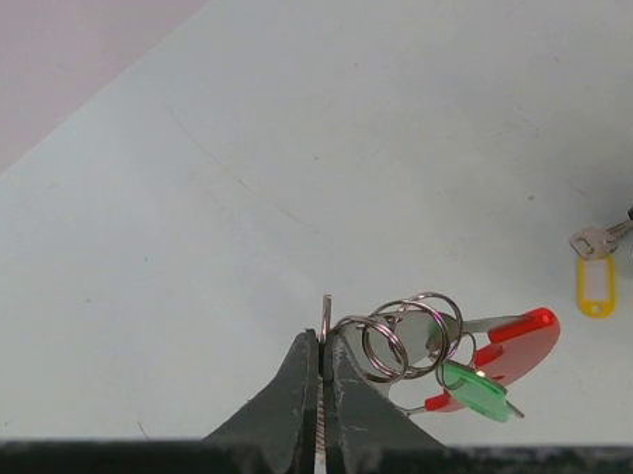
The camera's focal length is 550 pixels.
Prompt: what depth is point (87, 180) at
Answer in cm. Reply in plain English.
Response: The depth of point (87, 180) is 53.1 cm.

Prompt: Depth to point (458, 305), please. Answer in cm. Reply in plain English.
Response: The distance from the camera to point (458, 305) is 36.9 cm.

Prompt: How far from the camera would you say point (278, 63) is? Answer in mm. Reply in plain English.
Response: Point (278, 63) appears at a camera distance of 531 mm.

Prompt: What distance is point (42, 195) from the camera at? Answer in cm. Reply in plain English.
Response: The estimated depth of point (42, 195) from the camera is 53.1 cm.

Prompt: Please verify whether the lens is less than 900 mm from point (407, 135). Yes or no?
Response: Yes.

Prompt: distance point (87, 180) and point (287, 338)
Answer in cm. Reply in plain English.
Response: Point (87, 180) and point (287, 338) are 27.0 cm apart.

